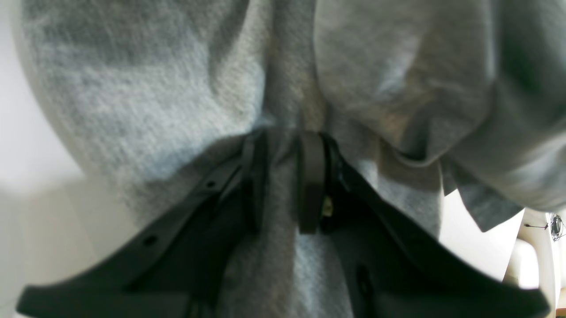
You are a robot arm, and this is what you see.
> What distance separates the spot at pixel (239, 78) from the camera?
Roughly 98 mm
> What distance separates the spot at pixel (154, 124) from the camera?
Roughly 87 mm
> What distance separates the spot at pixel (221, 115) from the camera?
Roughly 97 mm
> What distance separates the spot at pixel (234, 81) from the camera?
Roughly 98 mm
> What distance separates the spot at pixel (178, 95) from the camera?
Roughly 91 mm
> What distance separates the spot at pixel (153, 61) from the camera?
Roughly 87 mm
